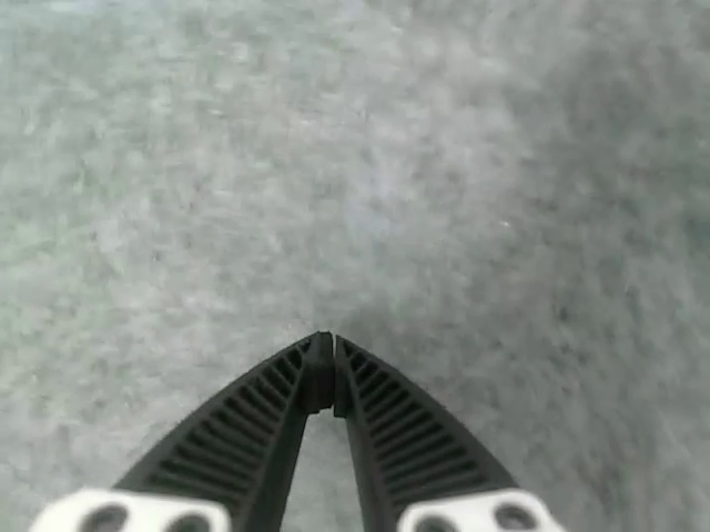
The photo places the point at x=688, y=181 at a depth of 0.14 metres.
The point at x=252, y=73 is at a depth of 0.15 metres.
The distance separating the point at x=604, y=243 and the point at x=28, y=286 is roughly 0.17 metres.
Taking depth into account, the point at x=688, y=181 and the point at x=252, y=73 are 0.13 metres apart.
